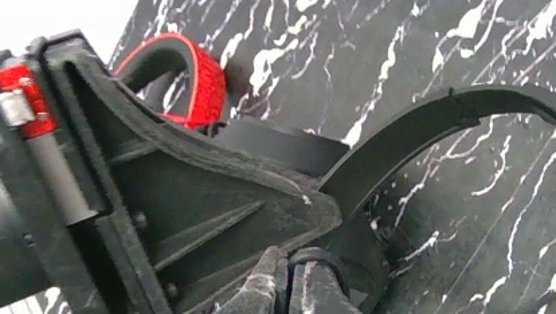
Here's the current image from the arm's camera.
Query: Is the point at (x=198, y=54) at less than 20 cm from the camera?
Result: No
Query: What depth would a depth sensor at the camera report for the point at (x=313, y=282)? Answer in a sentence.
Result: It's 11.2 cm away.
Query: Where along the depth axis is the point at (x=55, y=129), counting from the camera? Answer in a sentence.
Result: The camera is 17.2 cm from the point at (x=55, y=129).
Query: Which of the point at (x=183, y=69) and the point at (x=155, y=299) is the camera farther from? Tell me briefly.
Result: The point at (x=183, y=69), by depth.
Query: What is the distance between the camera and the point at (x=316, y=156)? Answer in a sentence.
Result: It's 33.0 cm away.
Query: Given 41 cm, is the point at (x=211, y=254) nearer the camera than that?
Result: Yes
Query: distance the point at (x=55, y=129) and the point at (x=183, y=69)
Tell me briefly.
Result: approx 41.4 cm
Query: Give the 3D distance separating the point at (x=155, y=299) and the point at (x=198, y=54). Tell me briefly.
Result: approx 33.9 cm
